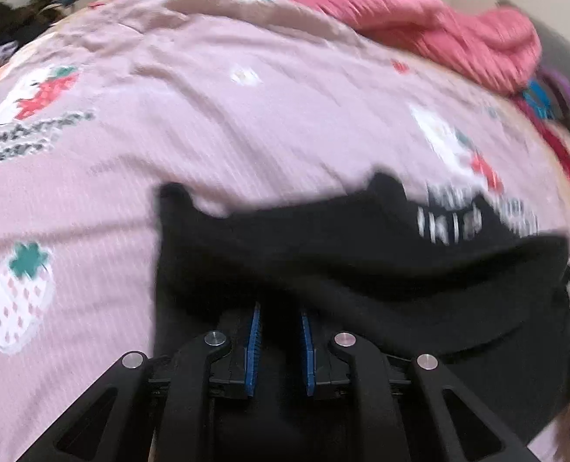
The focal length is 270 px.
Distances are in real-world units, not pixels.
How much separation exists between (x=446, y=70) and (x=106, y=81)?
2.821 feet

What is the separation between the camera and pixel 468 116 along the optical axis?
38.9cm

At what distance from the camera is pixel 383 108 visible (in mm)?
298

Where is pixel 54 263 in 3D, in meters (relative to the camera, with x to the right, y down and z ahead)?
(-0.143, 0.021, 0.120)

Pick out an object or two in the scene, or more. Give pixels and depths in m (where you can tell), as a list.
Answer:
- small black garment [365,260]
- pink strawberry-print bedspread [234,130]: 0.199 m

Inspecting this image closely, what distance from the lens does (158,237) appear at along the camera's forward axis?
15.0 cm

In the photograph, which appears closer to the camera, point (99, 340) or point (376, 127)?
point (99, 340)

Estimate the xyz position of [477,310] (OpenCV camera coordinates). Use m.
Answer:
(0.152, 0.064, 0.165)

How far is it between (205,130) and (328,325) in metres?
0.172

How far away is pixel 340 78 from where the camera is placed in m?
0.304

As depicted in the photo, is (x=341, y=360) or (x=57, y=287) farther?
(x=57, y=287)

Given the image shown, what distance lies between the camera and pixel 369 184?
195 mm

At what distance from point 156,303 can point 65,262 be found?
6.8 cm

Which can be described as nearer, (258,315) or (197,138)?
(258,315)

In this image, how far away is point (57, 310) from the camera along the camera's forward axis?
108 mm

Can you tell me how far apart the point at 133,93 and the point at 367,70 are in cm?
34.2

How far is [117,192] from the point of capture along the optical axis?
154 mm

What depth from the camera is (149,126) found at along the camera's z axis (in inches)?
7.31
